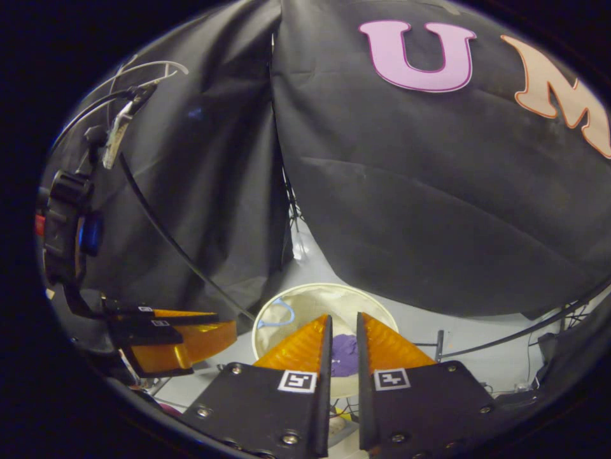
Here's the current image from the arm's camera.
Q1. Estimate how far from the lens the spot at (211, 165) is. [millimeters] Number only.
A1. 594

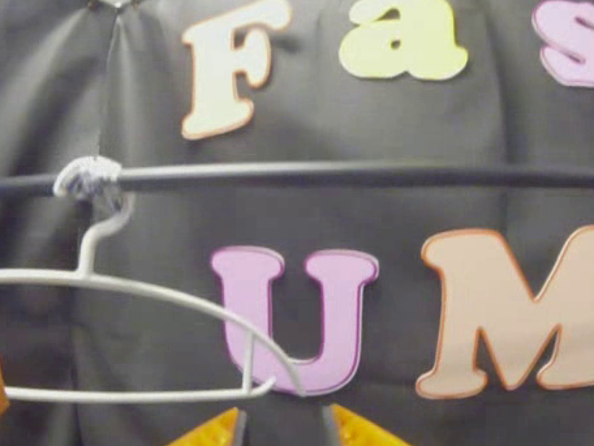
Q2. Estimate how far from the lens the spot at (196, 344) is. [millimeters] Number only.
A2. 743

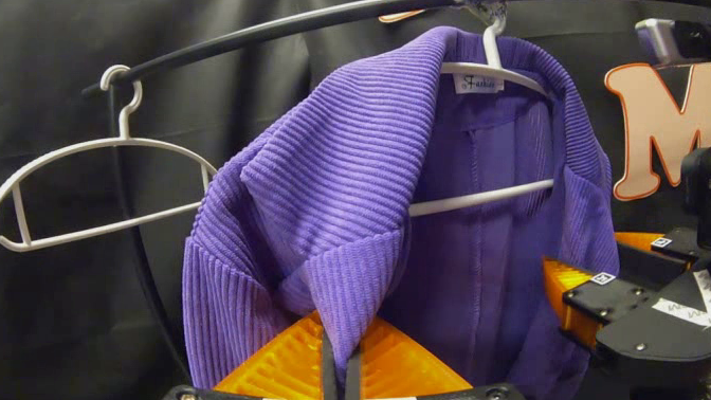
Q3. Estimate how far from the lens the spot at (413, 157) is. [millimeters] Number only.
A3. 122

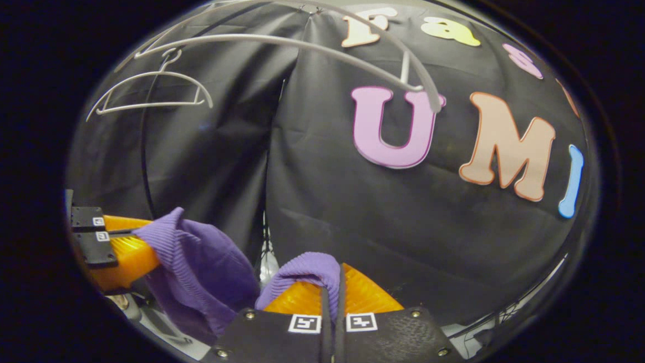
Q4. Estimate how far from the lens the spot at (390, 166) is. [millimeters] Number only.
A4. 519

